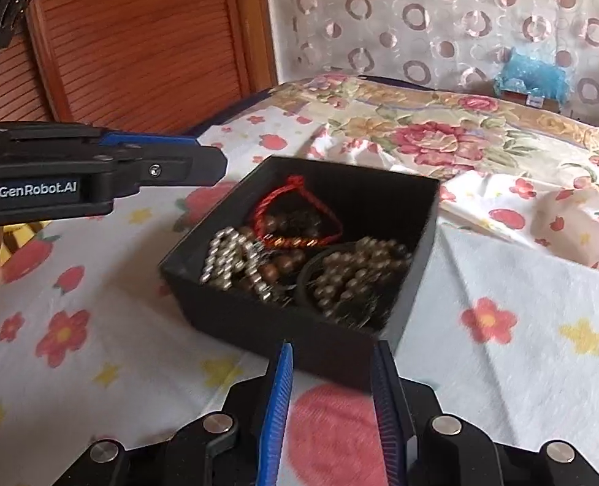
Between point (39, 343) and point (470, 62), the one more in the foreground is point (39, 343).
Between point (490, 478) and point (186, 344), the one more in the foreground is point (490, 478).
Between point (541, 146) and point (180, 358), the one more in the foreground is point (180, 358).
From the lens, point (572, 295) is about 20.1 cm away.
As the crow flies, point (490, 478) to point (541, 146) is 110.7 cm.
The segment joining point (470, 62) and point (180, 358) has a length of 196.9 cm.
